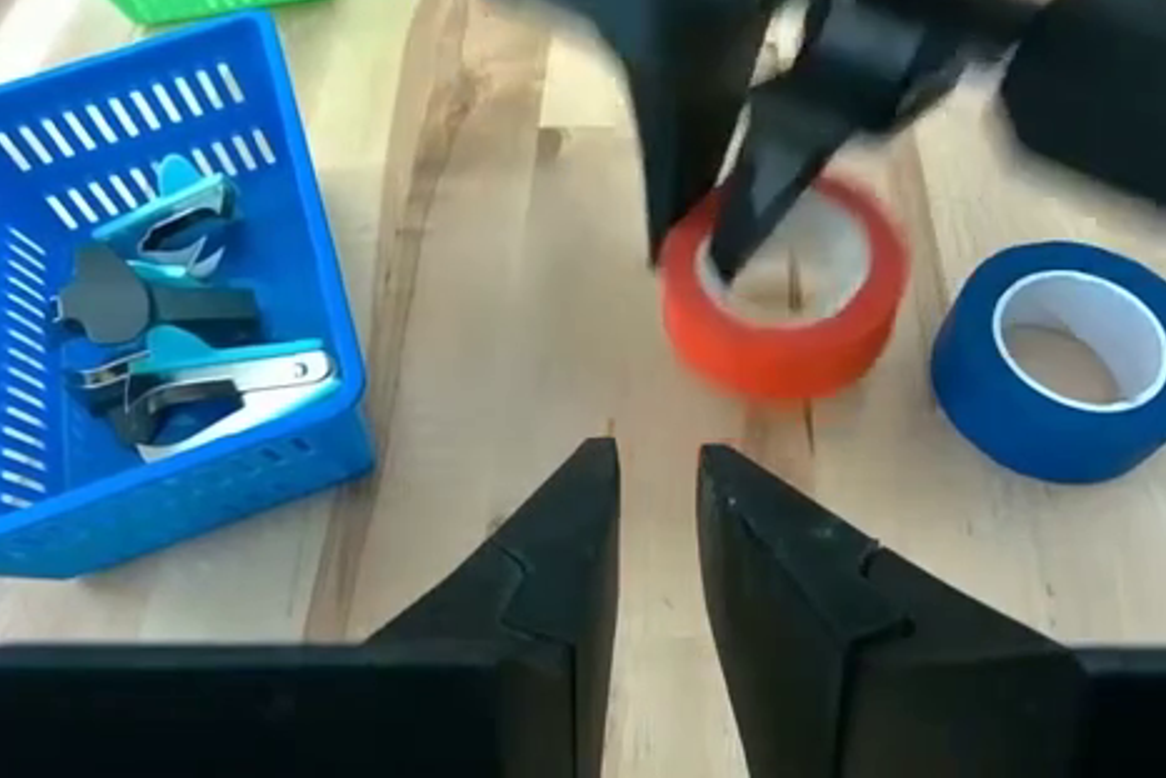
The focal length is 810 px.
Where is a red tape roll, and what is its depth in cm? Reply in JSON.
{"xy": [789, 361], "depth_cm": 19.2}
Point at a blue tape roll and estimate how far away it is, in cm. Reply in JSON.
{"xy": [1057, 286], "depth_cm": 21.8}
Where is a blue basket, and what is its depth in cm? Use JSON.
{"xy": [1, 489], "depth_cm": 21.1}
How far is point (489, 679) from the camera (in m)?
0.04
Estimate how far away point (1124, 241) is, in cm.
24.7
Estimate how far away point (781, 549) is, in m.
0.07
